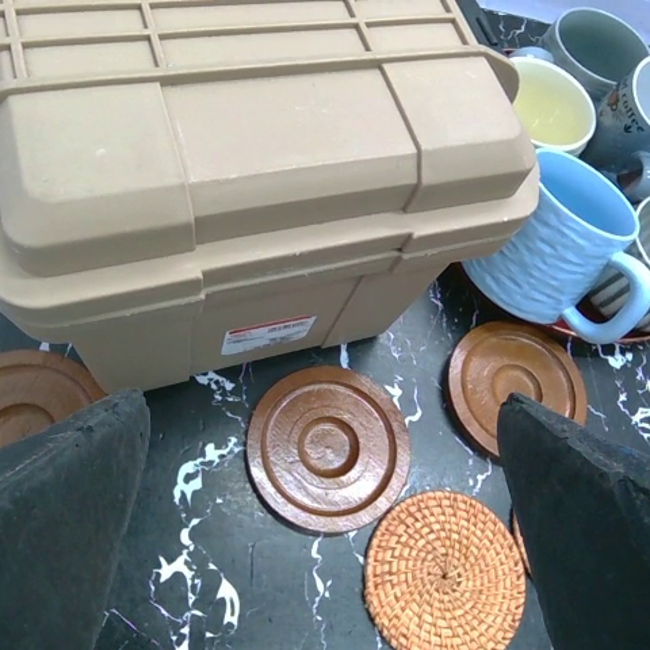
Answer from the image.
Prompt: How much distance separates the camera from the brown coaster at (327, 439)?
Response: I'd say 38.9 centimetres.

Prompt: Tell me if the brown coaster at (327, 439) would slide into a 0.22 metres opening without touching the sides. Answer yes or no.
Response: Yes.

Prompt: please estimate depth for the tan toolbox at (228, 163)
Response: 20.4 centimetres from the camera.

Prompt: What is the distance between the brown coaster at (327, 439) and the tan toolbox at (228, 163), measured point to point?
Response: I'd say 22.9 centimetres.

